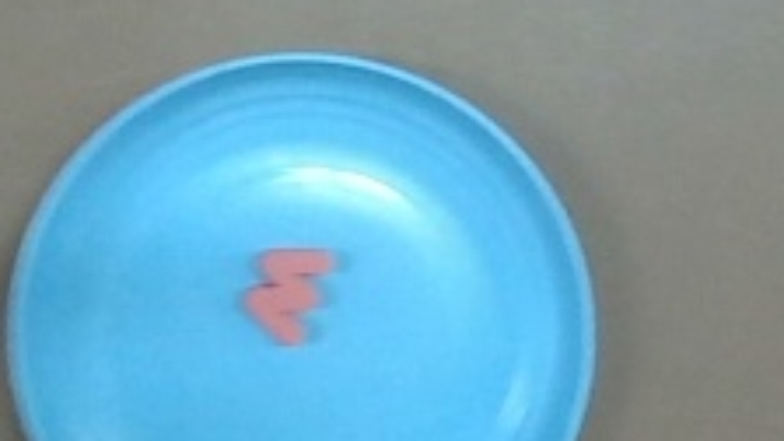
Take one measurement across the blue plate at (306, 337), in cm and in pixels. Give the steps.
Real span ≈ 19.9 cm
Edge pixels: (12, 337), (593, 337)
Apparent span = 593 - 12 = 581 px
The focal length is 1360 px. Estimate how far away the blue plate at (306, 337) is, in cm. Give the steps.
Depth = focal length · real span / apparent span = 1360 · 19.9 / 581 = 46.6 cm
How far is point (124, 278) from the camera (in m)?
0.468
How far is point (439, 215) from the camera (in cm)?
47.7
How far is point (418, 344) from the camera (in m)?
0.488
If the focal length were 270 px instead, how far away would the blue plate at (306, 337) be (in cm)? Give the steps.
Depth = focal length · real span / apparent span = 270 · 19.9 / 581 = 9.2 cm
